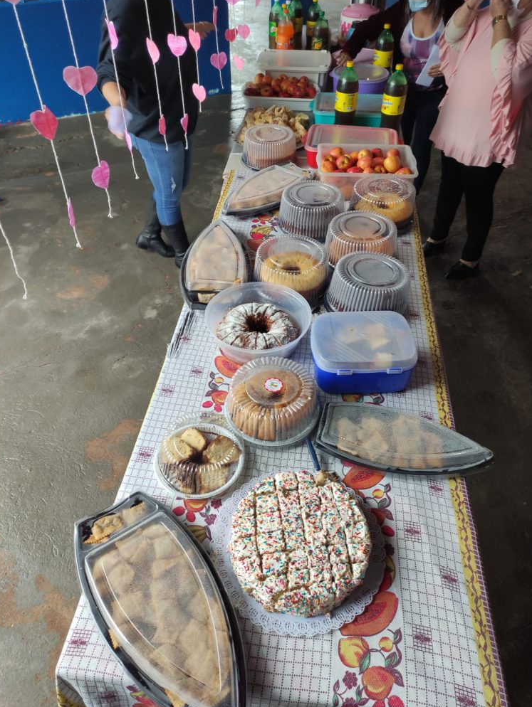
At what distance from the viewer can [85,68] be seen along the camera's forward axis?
1.13 meters

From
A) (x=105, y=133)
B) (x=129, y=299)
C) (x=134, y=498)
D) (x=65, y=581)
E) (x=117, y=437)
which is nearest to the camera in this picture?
(x=134, y=498)

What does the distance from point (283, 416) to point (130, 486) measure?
442 mm

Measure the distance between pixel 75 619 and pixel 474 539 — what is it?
943mm

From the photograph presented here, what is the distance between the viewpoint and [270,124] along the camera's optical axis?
2.71 m

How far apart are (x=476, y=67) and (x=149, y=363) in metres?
2.35

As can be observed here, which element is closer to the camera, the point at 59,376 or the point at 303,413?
the point at 303,413

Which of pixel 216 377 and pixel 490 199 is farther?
pixel 490 199

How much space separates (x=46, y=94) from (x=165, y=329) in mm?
3725

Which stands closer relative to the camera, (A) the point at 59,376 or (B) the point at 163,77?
(B) the point at 163,77

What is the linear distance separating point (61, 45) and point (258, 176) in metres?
4.04

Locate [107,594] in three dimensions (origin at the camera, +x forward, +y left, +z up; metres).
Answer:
(1.04, 0.34, -0.51)

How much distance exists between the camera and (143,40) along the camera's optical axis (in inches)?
88.5

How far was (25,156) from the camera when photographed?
4766 millimetres

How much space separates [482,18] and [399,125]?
61cm

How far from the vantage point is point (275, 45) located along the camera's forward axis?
350cm

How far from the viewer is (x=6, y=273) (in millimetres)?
3521

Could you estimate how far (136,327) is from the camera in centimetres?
319

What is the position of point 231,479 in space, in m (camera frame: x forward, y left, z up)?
(1.26, 0.09, -0.33)

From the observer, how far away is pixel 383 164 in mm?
2287

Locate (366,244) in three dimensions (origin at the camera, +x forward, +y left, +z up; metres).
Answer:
(1.85, -0.38, 0.42)

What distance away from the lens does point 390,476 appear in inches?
51.4

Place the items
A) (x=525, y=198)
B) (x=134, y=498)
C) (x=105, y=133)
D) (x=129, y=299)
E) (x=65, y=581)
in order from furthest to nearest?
(x=105, y=133) > (x=525, y=198) > (x=129, y=299) > (x=65, y=581) > (x=134, y=498)
